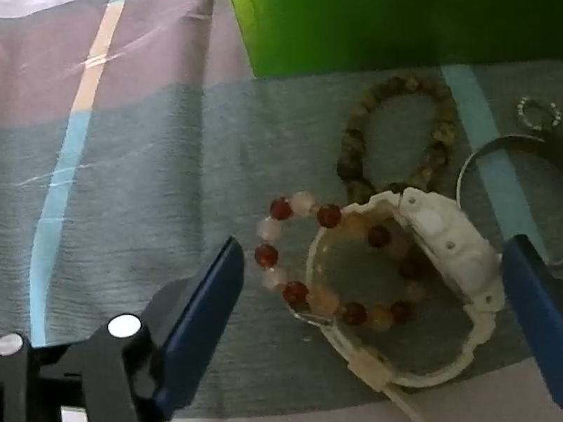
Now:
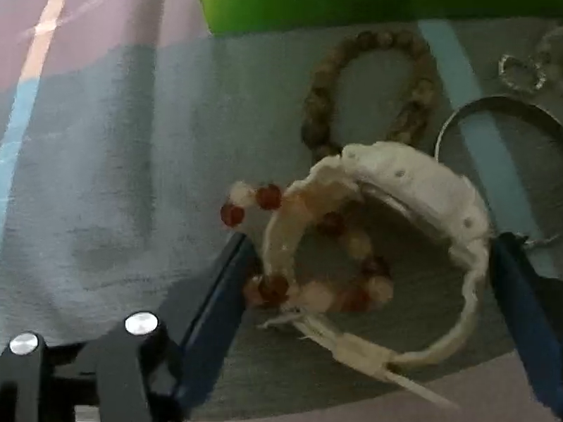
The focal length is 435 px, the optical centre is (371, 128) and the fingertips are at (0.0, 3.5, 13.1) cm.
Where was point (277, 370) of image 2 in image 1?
[311, 372]
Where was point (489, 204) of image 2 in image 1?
[501, 234]
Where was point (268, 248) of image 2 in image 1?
[307, 265]
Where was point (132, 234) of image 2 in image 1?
[185, 254]
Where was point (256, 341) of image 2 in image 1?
[294, 346]
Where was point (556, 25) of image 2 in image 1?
out of view
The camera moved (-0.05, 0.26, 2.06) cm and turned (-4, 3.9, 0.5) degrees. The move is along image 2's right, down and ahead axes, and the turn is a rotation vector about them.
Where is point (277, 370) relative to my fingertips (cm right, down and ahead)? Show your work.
In image 1: (311, 372)
Lens distortion: too large to triangulate
Depth by eye: about 11.4 cm
Right of the camera: about -2.8 cm
Down from the camera: about 7.3 cm
From the fingertips = (right, down, depth) - fingertips = (-2.8, 7.3, 11.4) - (0.0, 3.5, 13.1) = (-2.8, 3.8, -1.7) cm
Between the fingers? no
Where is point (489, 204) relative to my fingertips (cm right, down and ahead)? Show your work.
In image 1: (501, 234)
Lens distortion: too large to triangulate
Depth by eye: about 14.8 cm
Right of the camera: about 4.2 cm
Down from the camera: about 2.7 cm
From the fingertips = (right, down, depth) - fingertips = (4.2, 2.7, 14.8) - (0.0, 3.5, 13.1) = (4.2, -0.8, 1.7) cm
Between the fingers? no
